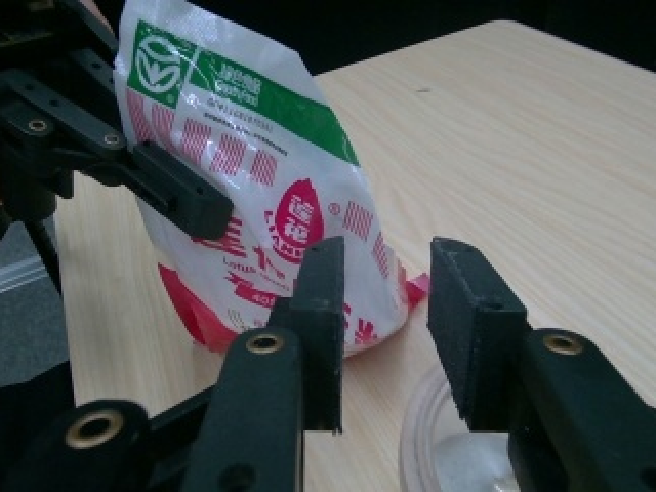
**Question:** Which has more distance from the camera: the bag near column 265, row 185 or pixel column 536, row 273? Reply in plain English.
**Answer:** Between the bag near column 265, row 185 and pixel column 536, row 273, the one that lies farther from the camera is pixel column 536, row 273.

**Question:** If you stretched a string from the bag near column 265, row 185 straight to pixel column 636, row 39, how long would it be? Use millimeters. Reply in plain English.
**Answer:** The bag near column 265, row 185 and pixel column 636, row 39 sit about 1620 millimeters from each other.

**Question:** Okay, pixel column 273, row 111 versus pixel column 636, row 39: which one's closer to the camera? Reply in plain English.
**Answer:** Between pixel column 636, row 39 and pixel column 273, row 111, the nearer to the camera turns out to be pixel column 273, row 111.

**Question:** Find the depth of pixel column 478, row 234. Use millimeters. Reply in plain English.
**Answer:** From where the picture was taken, pixel column 478, row 234 is about 319 millimeters away.

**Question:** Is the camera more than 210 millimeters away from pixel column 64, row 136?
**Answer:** No

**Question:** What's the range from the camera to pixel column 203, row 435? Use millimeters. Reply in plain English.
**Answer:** The depth of pixel column 203, row 435 is 51 millimeters.

